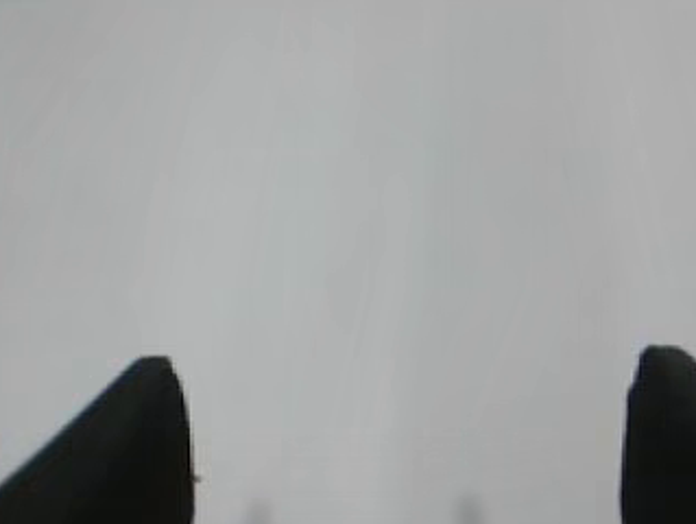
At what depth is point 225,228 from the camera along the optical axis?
0.346 m

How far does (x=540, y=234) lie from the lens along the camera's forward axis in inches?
13.40

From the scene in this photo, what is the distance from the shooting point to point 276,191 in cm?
35.4

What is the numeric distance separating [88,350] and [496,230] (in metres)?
0.130

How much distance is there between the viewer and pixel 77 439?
100mm

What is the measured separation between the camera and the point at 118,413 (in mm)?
104

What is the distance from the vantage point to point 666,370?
0.111 metres

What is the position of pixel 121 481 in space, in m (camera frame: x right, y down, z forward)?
(-0.020, 0.019, 0.096)

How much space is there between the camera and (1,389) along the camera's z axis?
0.313 m

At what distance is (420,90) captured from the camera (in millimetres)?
379

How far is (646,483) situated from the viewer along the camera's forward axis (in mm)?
110

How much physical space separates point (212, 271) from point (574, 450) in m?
0.122

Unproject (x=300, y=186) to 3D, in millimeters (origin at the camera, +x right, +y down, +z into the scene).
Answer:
(-16, -25, 354)

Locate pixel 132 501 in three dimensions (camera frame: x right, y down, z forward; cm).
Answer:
(-1.9, 2.1, 10.0)
